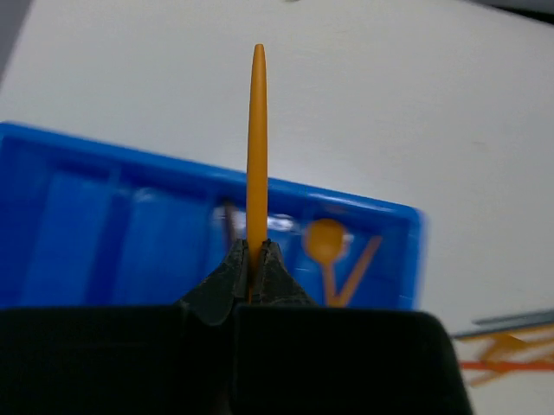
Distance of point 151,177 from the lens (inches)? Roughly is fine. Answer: 12 inches
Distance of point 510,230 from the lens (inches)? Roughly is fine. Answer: 14 inches
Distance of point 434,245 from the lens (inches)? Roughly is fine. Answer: 14 inches
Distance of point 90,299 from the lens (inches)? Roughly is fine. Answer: 11 inches
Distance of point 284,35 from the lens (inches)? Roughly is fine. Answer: 15 inches
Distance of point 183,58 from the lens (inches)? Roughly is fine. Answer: 14 inches
